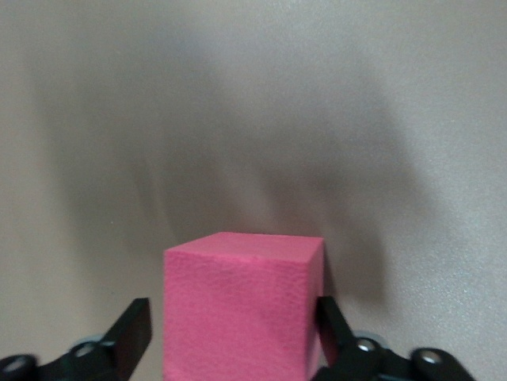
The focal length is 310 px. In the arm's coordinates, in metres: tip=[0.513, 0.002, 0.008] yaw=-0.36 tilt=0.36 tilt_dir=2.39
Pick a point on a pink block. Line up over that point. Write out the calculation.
Pink block: pixel (242, 291)
Going straight down, the gripper lands at: (235, 303)
Gap right in the image ≈ 0.023 m
Gap up in the image ≈ 0.023 m
Image right, in the arm's axes = (cos(yaw), sin(yaw)) = (cos(-0.36), sin(-0.36)) = (0.936, -0.352)
Image up, in the arm's axes = (-sin(yaw), cos(yaw)) = (0.352, 0.936)
Move = gap right × image right + gap up × image up = 0.023 × (0.936, -0.352) + 0.023 × (0.352, 0.936) = (0.030, 0.013) m
New position = tip + move = (0.513, 0.002) + (0.030, 0.013) = (0.543, 0.015) m
Length of the move = √(0.030² + 0.013²) = 0.033 m
Lined up already (within 0.02 m)? 0.033 ≥ 0.02, so no
